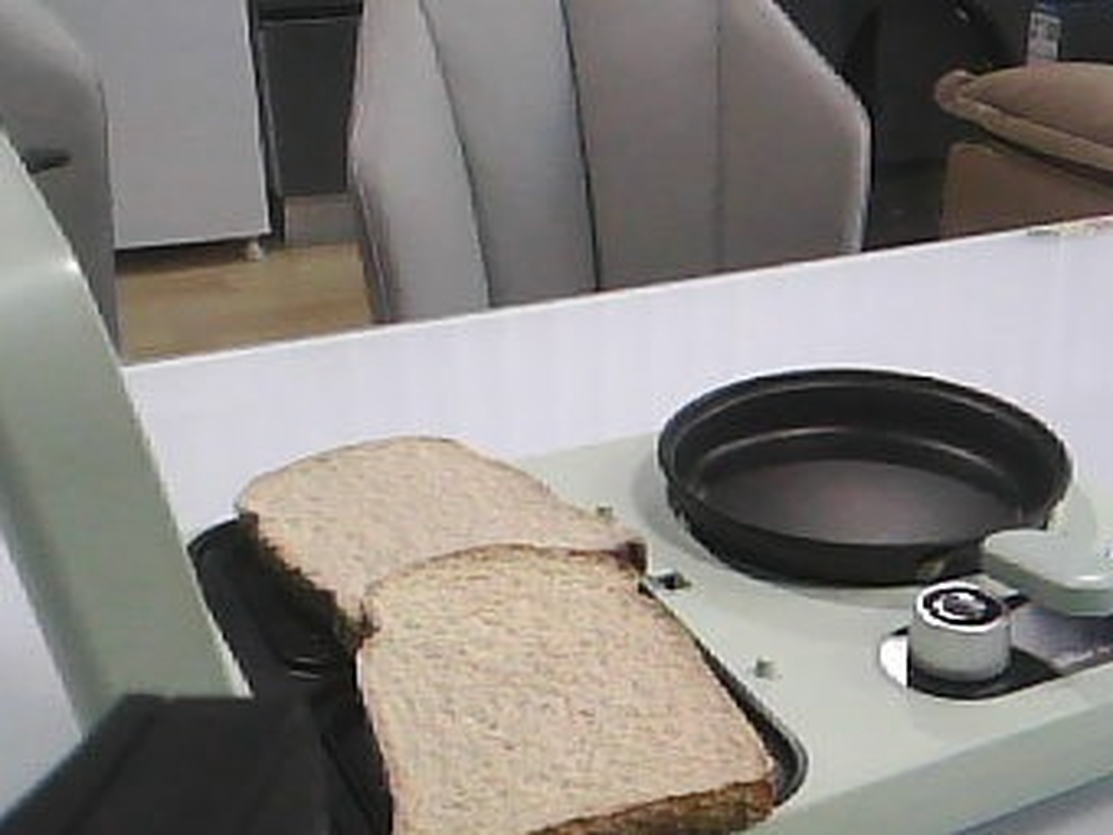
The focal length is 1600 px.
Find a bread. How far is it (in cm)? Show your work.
Pixel: (561, 735)
Opposite edges: (381, 750), (708, 668)
Span in the image = √((708 - 381)² + (750 - 668)²) = 337 px
Actual span ≈ 10.1 cm
Distance from the camera = focal length · actual span / span in the image = 1600 · 10.1 / 337 = 48.0 cm
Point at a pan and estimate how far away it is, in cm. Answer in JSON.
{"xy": [829, 476], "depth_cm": 67.2}
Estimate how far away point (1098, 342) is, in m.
0.98
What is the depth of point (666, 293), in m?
1.03
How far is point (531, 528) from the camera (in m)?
0.58
